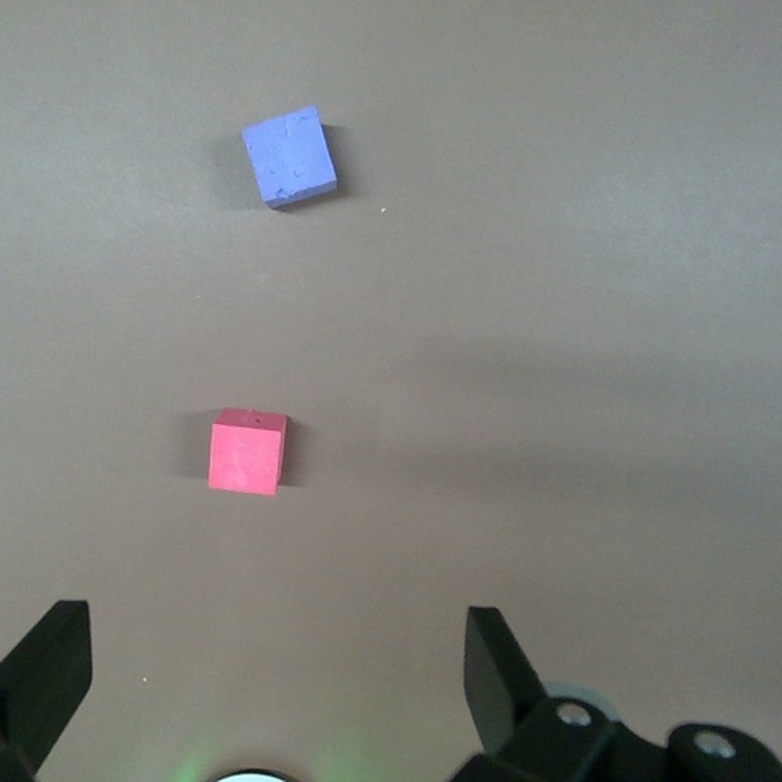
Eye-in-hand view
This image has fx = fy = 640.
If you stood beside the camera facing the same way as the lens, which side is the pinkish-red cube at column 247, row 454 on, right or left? left
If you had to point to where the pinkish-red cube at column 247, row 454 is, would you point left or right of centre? left
